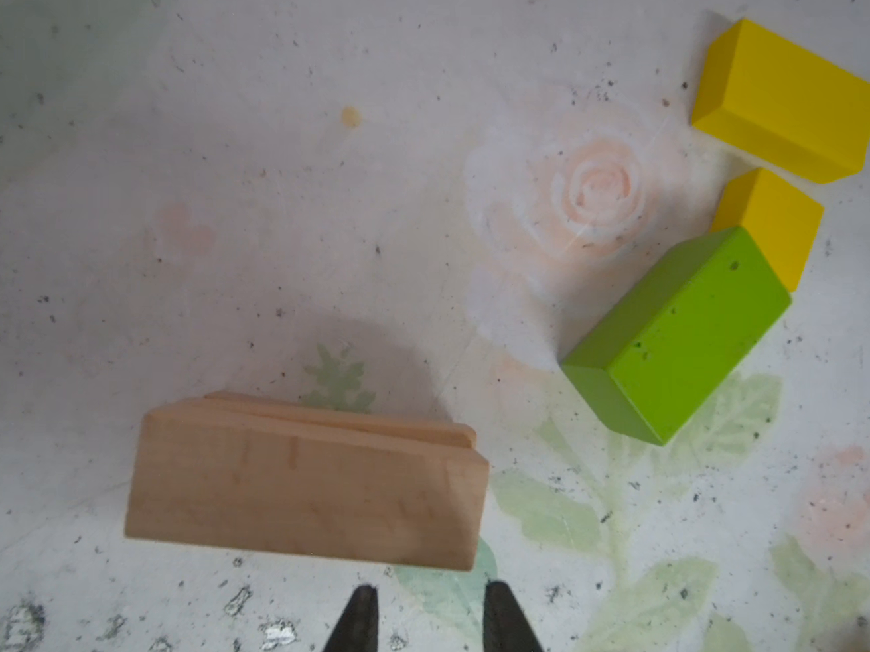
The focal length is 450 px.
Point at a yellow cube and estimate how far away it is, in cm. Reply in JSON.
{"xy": [778, 103], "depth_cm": 15.1}
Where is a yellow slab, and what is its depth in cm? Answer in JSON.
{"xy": [765, 205], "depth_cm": 15.0}
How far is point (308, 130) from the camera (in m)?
0.137
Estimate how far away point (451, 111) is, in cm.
14.5
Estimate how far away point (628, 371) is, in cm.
12.7
